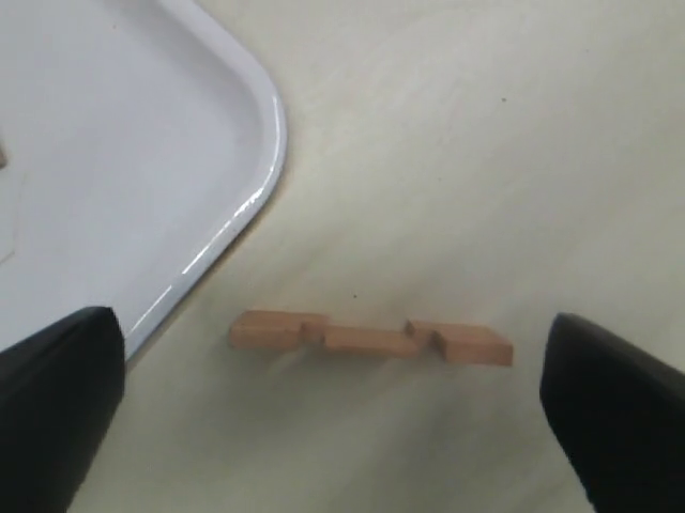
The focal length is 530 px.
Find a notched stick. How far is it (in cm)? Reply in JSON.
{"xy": [369, 338], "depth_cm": 15.1}
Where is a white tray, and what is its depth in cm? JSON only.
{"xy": [140, 160], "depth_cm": 15.9}
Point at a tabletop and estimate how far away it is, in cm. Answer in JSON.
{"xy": [514, 128], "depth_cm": 15.9}
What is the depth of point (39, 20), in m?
0.16
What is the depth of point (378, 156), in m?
0.16
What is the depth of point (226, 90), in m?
0.16
